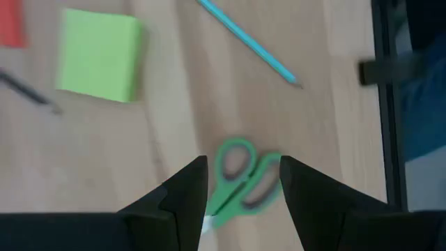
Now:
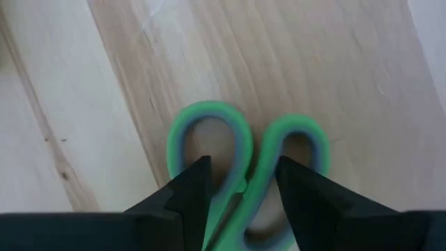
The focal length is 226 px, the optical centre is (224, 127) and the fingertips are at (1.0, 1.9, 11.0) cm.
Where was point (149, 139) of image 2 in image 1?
[203, 150]
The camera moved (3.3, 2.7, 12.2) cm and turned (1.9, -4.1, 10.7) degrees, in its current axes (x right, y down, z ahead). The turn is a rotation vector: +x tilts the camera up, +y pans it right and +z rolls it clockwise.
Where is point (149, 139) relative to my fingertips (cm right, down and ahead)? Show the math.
In image 1: (203, 150)
Lens distortion: small
Without the rotation = (203, 150) rotated by (-1.9, 4.1, -10.7) degrees = (224, 159)
Parallax in x = 224 - 149 = 75 px
Pixels from centre = 224 - 224 = 0 px
Depth = (focal length * move right - pixels from centre * move ahead) / parallax = (226 * 3.3 - 0 * 12.2) / 75 = (745.8 - 0) / 75 = 745.8 / 75 = 9.9 cm
Right of the camera = (x - centre x) * depth / focal length = (149 - 224) * 9.9 / 226 = -3.3 cm
Down from the camera = (y - centre y) * depth / focal length = (139 - 127) * 9.9 / 226 = 0.5 cm
Offset = (right, down, depth) - fingertips = (-3.3, 0.5, 9.9) - (1.0, 1.9, 11.0) = (-4.3, -1.4, -1.1) cm
Between the fingers? maybe
